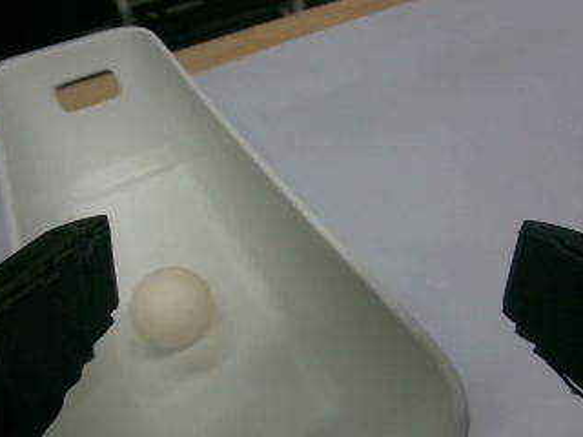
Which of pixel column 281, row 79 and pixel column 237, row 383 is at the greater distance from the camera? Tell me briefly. That's pixel column 281, row 79.
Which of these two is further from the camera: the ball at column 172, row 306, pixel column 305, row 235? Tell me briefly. The ball at column 172, row 306 sits farther back.
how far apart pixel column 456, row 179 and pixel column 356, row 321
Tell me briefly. My estimate is 7.0 inches.
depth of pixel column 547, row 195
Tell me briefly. 10.4 inches or so.
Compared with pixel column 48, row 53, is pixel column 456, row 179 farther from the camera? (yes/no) Yes.
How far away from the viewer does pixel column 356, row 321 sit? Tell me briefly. 5.5 inches or so.
